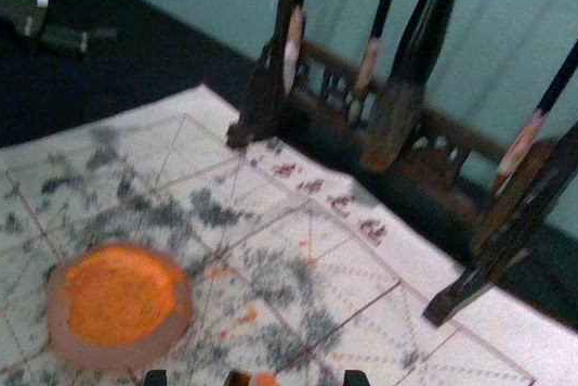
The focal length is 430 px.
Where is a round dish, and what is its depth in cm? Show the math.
Position in the image: (67, 337)
Endpoints: (48, 308), (192, 308)
Size in pixels = 192 − 48 = 144 px
Real size ≈ 9.3 cm
Distance from the camera = focal length × real size / size in pixels = 430 × 9.3 / 144 = 27.8 cm
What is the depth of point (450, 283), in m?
0.314
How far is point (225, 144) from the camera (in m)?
0.436
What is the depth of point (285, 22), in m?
0.353
